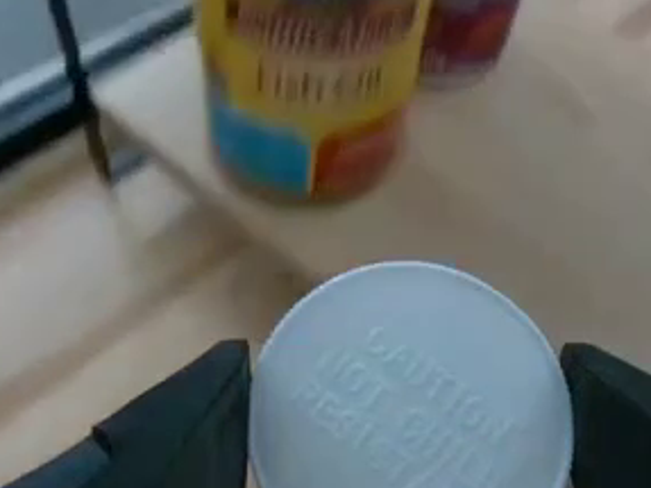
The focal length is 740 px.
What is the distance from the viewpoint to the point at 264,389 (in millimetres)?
102

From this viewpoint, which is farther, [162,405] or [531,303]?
[531,303]

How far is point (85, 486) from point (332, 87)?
0.531 ft

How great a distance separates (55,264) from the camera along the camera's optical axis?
0.952 ft

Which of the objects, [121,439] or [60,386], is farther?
[60,386]

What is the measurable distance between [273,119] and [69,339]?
0.119 m

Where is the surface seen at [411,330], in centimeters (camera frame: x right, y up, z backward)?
(1.2, -1.2, -10.5)

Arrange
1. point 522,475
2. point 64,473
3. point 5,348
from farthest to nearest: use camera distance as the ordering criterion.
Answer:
point 5,348 > point 522,475 > point 64,473

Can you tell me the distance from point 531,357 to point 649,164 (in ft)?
0.677

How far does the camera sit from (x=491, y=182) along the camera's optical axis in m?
0.269

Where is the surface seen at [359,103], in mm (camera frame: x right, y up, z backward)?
(10, 42, -219)

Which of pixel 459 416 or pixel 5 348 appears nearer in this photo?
pixel 459 416

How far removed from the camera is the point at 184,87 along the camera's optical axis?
0.946 feet

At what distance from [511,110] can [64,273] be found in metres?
0.187

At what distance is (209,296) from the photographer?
286 mm

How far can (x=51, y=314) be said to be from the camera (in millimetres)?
278

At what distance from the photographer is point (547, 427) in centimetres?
9.8

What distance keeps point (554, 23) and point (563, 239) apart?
0.122 metres

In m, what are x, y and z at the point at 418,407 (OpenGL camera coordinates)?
(0.013, -0.022, -0.100)

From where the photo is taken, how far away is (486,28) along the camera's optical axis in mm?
272

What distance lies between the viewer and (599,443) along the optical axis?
89 mm

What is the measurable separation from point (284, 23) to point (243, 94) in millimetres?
31

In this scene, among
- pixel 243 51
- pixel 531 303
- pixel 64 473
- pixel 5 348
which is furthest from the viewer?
pixel 5 348
